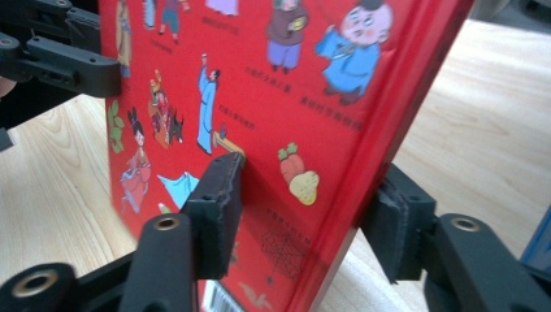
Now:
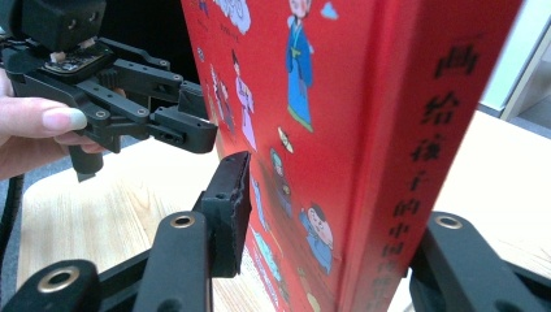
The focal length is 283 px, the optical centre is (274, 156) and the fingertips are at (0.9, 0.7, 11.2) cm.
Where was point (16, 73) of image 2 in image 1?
out of view
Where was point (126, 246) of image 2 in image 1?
[56, 207]
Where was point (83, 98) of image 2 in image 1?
out of view
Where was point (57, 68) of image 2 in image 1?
out of view
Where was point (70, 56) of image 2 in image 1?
out of view
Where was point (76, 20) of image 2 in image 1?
out of view
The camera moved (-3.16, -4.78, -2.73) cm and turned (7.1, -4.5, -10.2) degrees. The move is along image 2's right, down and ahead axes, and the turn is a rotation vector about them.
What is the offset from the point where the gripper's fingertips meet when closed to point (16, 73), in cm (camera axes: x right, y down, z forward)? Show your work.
Match in image 1: out of view, so can't triangulate
Depth by eye ≈ 16.3 cm
Right of the camera = (x - centre x) * depth / focal length = (16 - 274) * 16.3 / 283 = -14.9 cm
Down from the camera = (y - centre y) * depth / focal length = (73 - 156) * 16.3 / 283 = -4.8 cm
From the fingertips = (right, down, depth) - fingertips = (-14.9, -4.8, 16.3) - (0.9, 0.7, 11.2) = (-15.8, -5.5, 5.1) cm
Between the fingers? no
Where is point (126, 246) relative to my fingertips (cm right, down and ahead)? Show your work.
Match in image 1: (56, 207)
Lens distortion: small
Corrected for the turn = (56, 207) rotated by (-7.1, 4.5, 10.2) degrees = (77, 203)
Disparity in x = 77 - 126 = -49 px
Pixels from centre = 77 - 274 = -197 px
Depth = (focal length * move right - pixels from centre * move ahead) / disparity = (283 * (-3.16) - (-197) * (-2.73)) / (-49) = (-894.28 - 537.81) / (-49) = -1432.09 / (-49) = 29.2 cm
Right of the camera ≈ -15.4 cm
Down from the camera ≈ 9.4 cm
From the fingertips = (right, down, depth) - fingertips = (-15.4, 9.4, 29.2) - (0.9, 0.7, 11.2) = (-16.3, 8.7, 18.0) cm
Between the fingers? no
